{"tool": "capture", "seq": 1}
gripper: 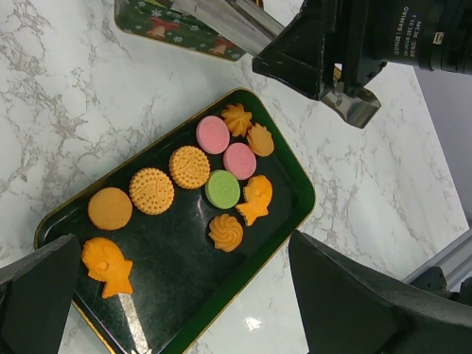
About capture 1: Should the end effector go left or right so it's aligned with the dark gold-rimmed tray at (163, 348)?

Left

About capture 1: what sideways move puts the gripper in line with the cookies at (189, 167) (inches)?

Right by 0.2 inches

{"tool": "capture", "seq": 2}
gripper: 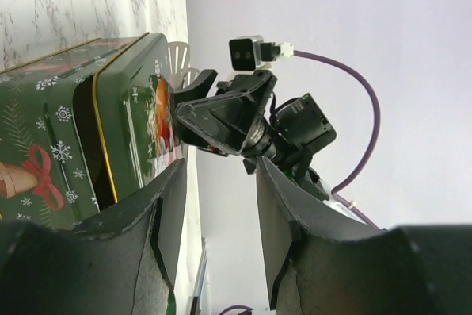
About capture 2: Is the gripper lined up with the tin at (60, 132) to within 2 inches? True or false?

False

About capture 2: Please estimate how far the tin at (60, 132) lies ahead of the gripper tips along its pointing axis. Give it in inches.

0.3 inches

